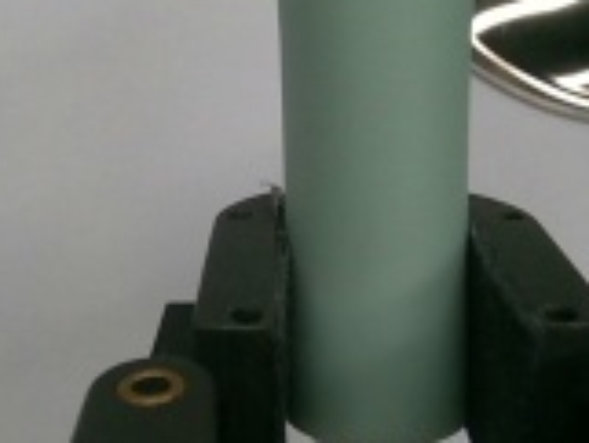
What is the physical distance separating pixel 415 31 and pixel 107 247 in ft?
0.466

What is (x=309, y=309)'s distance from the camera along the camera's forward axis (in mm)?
91

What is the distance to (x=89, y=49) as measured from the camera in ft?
0.781

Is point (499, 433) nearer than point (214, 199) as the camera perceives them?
Yes

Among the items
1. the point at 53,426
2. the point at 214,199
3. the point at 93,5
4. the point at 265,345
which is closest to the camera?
the point at 265,345

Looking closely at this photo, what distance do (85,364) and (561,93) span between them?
0.563ft

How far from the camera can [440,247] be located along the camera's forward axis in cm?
8.8

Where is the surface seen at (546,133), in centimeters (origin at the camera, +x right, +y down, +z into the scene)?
(8.1, -2.8, 25.4)

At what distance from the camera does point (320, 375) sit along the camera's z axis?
0.091 m

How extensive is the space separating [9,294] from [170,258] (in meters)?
0.041

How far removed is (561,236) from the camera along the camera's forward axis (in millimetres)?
235

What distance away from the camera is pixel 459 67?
8.5 centimetres

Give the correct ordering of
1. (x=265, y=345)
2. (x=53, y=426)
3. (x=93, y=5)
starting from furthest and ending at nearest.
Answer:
(x=93, y=5) > (x=53, y=426) > (x=265, y=345)

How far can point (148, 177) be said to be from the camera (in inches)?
8.64

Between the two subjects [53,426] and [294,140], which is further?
[53,426]

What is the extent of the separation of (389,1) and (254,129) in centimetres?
15.6

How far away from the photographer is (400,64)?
0.268ft

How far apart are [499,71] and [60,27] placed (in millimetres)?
141

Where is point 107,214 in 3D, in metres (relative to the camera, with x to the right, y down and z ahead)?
(-0.050, -0.002, 0.211)

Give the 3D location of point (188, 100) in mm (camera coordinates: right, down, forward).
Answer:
(-32, -36, 235)

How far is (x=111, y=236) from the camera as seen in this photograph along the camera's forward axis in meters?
0.208
